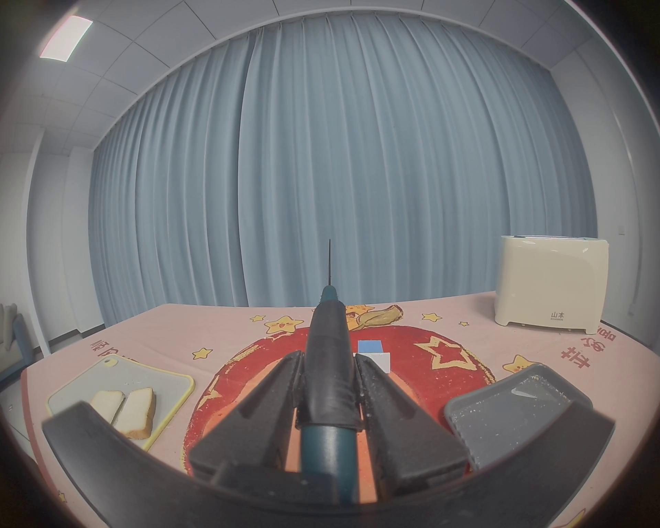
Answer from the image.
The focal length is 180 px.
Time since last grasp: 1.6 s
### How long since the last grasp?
1.6 s

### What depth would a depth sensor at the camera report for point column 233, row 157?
34.4 inches

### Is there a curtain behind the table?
Yes, there is.

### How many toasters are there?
Just one

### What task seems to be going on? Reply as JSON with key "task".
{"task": "preparing food with a handheld tool"}

